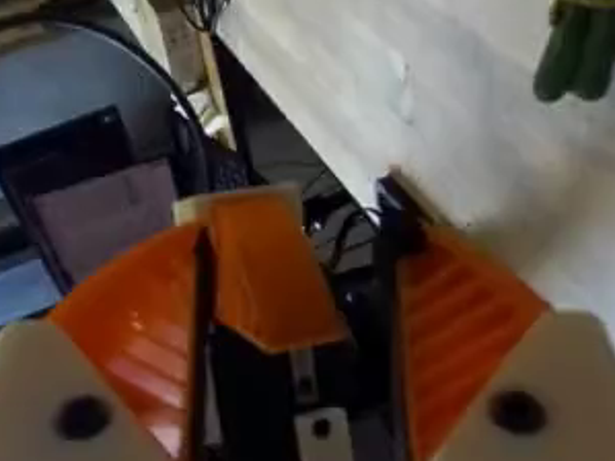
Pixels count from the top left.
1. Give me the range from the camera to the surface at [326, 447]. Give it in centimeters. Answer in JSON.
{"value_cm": 27.6}
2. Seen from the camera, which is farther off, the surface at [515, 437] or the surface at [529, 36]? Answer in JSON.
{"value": "surface at [529, 36]"}
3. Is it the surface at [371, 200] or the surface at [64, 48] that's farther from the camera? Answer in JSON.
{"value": "surface at [64, 48]"}
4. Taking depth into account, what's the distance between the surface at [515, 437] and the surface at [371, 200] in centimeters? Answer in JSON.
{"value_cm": 46.3}
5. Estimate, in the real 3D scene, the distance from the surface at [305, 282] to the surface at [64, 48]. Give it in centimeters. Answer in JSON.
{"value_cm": 306.1}
